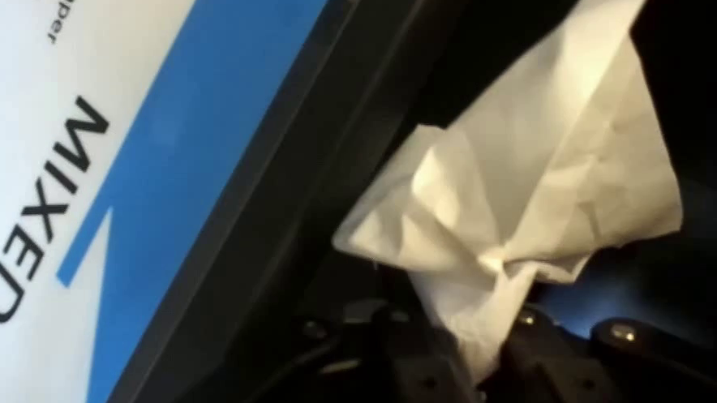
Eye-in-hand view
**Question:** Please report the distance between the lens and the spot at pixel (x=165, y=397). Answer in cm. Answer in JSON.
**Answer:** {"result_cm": 14}

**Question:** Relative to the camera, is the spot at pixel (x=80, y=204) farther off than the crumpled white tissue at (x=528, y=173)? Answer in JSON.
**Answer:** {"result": true}

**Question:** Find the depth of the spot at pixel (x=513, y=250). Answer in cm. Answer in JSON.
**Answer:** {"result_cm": 13}

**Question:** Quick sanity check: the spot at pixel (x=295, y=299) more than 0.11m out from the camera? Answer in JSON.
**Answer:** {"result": true}

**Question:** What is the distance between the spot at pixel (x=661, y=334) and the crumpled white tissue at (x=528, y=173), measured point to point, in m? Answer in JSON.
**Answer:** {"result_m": 0.04}

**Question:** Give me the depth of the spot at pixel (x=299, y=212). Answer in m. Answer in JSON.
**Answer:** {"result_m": 0.13}

